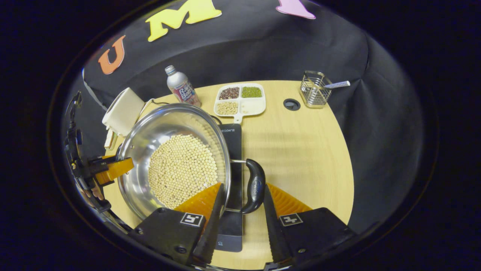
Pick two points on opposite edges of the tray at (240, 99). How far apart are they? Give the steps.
Real size ≈ 16.0 cm
Opposite edges: (214, 103), (266, 103)
Size in pixels = 266 - 214 = 52 px
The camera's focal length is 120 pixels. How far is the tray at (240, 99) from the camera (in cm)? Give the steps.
Distance from the camera = focal length × real size / size in pixels = 120 × 16.0 / 52 = 36.9 cm
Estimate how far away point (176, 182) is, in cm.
19.1
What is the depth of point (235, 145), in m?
0.248
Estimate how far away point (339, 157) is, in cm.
22.8
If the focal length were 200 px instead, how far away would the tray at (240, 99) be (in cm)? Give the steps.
Distance from the camera = focal length × real size / size in pixels = 200 × 16.0 / 52 = 61.5 cm
